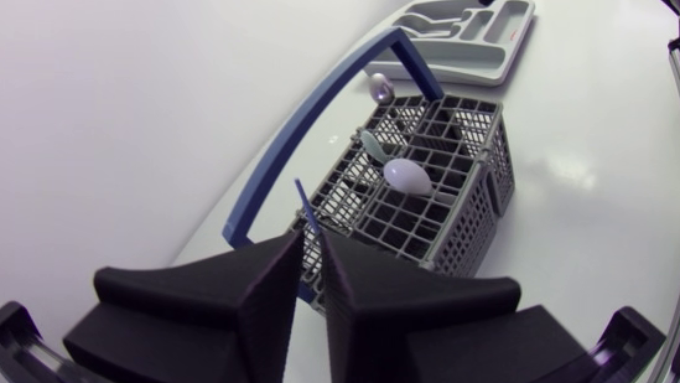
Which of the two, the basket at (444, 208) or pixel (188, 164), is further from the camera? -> pixel (188, 164)
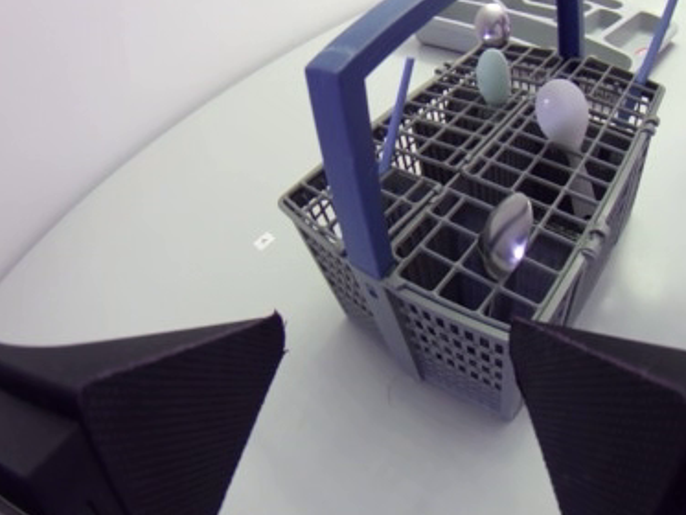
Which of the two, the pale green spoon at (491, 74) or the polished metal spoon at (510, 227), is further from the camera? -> the pale green spoon
